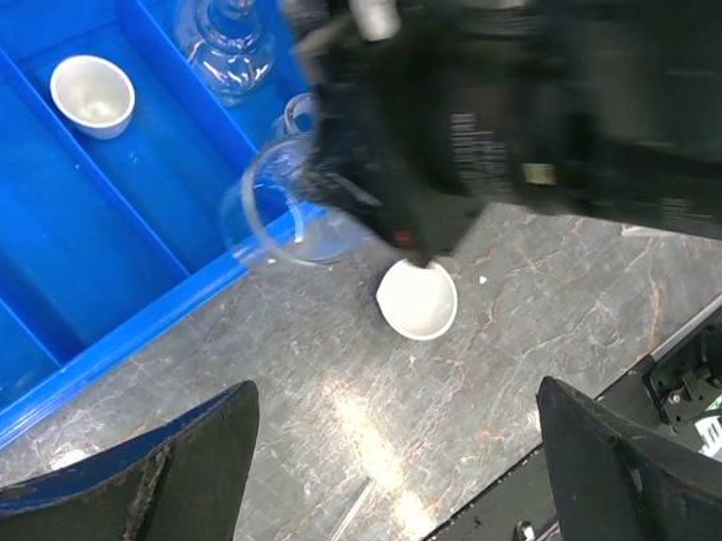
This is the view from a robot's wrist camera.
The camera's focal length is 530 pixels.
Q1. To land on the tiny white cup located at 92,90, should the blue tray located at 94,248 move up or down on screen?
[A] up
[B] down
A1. [A]

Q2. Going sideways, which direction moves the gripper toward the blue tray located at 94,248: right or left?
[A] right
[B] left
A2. [B]

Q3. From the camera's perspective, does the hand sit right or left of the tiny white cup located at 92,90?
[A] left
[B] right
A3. [B]

